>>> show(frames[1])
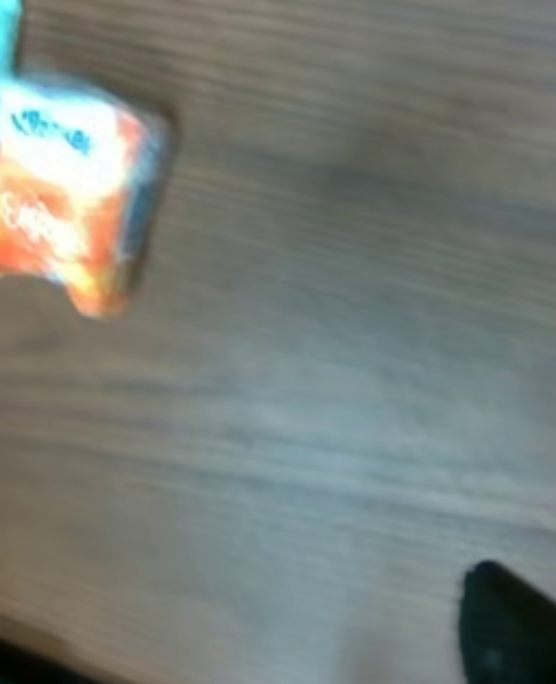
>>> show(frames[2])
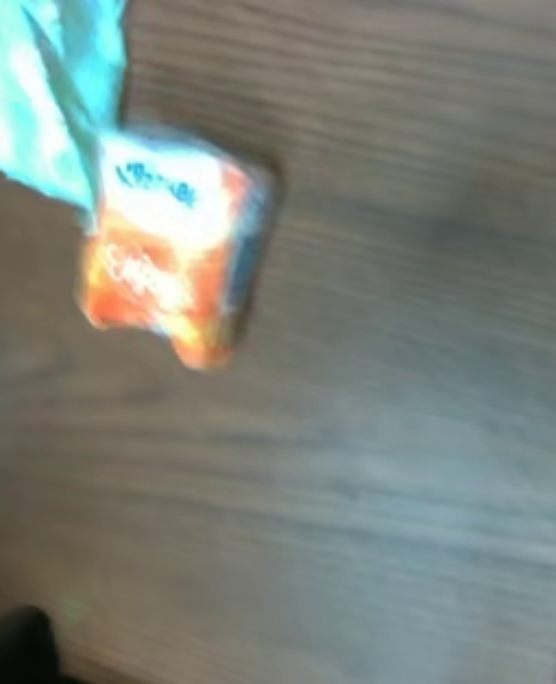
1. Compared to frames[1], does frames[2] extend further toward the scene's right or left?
left
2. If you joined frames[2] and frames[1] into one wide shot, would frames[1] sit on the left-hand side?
no
